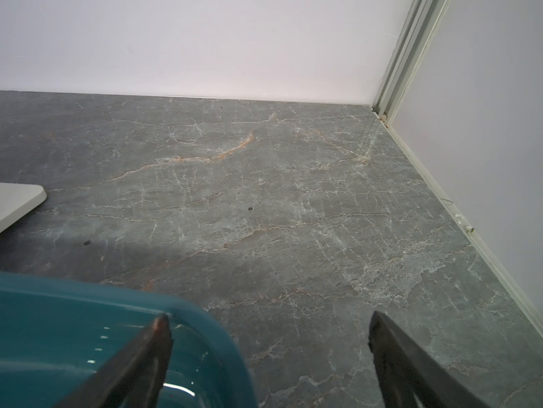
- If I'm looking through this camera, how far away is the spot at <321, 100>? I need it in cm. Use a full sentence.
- From where the picture was taken, the spot at <321, 100> is about 43.1 centimeters away.
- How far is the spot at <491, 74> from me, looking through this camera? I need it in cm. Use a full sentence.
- The estimated depth of the spot at <491, 74> from the camera is 27.6 centimeters.
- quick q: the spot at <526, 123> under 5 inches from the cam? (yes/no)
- no
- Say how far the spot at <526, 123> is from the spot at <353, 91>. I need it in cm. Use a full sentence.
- Taking depth into account, the spot at <526, 123> and the spot at <353, 91> are 24.9 centimeters apart.
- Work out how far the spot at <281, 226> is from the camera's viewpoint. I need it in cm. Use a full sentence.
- Looking through the camera, the spot at <281, 226> is about 22.7 centimeters away.
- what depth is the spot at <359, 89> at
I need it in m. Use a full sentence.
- The range from the camera to the spot at <359, 89> is 0.429 meters.
